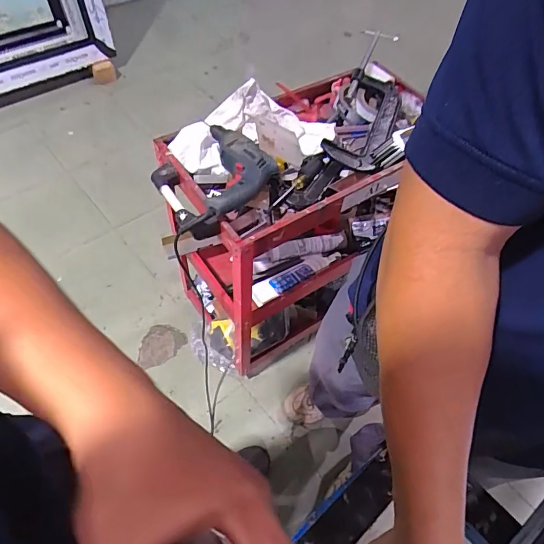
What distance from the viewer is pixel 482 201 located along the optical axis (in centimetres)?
25.0

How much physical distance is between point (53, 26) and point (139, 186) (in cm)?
127.7

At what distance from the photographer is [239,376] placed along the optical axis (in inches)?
55.42

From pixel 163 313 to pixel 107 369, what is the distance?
134.5 centimetres

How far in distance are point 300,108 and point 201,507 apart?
1093 mm

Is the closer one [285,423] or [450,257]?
[450,257]

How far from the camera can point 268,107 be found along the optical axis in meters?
0.95

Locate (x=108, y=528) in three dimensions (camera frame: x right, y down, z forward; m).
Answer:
(-0.073, 0.115, 0.196)

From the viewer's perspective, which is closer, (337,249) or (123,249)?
(337,249)

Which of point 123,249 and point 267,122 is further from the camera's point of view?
point 123,249

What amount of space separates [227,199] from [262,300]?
1.194 feet

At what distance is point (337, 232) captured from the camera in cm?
125.2

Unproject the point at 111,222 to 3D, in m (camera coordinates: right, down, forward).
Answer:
(-0.657, -0.203, 1.782)

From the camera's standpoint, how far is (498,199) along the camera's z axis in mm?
245

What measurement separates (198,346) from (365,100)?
2.978 ft

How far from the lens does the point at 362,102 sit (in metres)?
1.10

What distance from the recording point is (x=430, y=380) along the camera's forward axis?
29.3 centimetres

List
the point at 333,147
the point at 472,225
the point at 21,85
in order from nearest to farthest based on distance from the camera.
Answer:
the point at 472,225 → the point at 333,147 → the point at 21,85

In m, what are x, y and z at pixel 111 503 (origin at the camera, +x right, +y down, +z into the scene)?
(-0.073, 0.106, 0.199)

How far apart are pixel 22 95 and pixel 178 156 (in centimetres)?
173.9

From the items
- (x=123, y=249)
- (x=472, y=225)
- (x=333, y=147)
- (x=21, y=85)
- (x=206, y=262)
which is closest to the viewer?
(x=472, y=225)

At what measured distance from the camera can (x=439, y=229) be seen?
0.27 m

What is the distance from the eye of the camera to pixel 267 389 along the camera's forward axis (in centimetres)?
138.4
